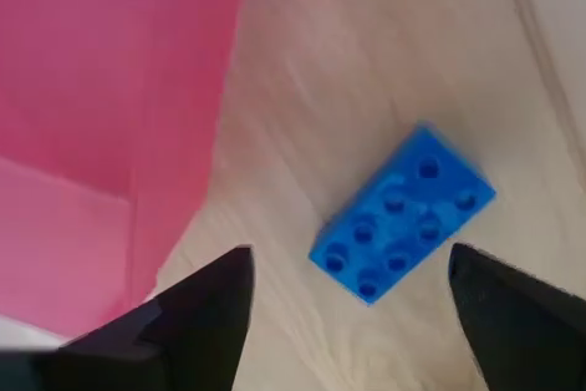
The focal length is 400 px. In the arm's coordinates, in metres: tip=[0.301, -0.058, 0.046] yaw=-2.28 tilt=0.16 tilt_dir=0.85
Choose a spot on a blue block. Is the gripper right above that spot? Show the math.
Blue block: pixel (402, 212)
Where the gripper would land: (365, 214)
Offset right in the picture ~ 0.013 m
Offset up in the picture ~ 0.002 m
Picture right, in the arm's axes = (cos(yaw), sin(yaw)) = (cos(-2.28), sin(-2.28)) = (-0.651, -0.759)
Picture up, in the arm's axes = (-sin(yaw), cos(yaw)) = (0.759, -0.651)
Move = offset right * picture right + offset up * picture up = 0.013 * (-0.651, -0.759) + 0.002 * (0.759, -0.651) = (-0.007, -0.011) m
Goal = tip + move = (0.301, -0.058) + (-0.007, -0.011) = (0.294, -0.069) m
Length of the move = sqrt((-0.007)**2 + (-0.011)**2) = 0.013 m
Lined up (within 0.02 m)? 0.013 < 0.02, so yes
